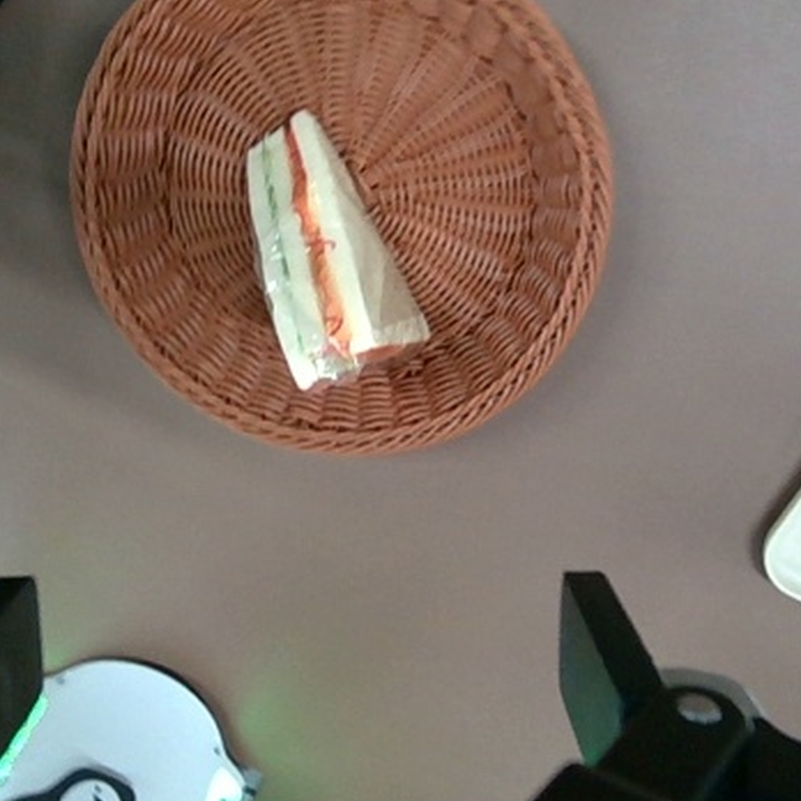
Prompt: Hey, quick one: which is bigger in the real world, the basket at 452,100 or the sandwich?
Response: basket

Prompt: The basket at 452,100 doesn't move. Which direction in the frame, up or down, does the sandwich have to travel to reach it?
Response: up

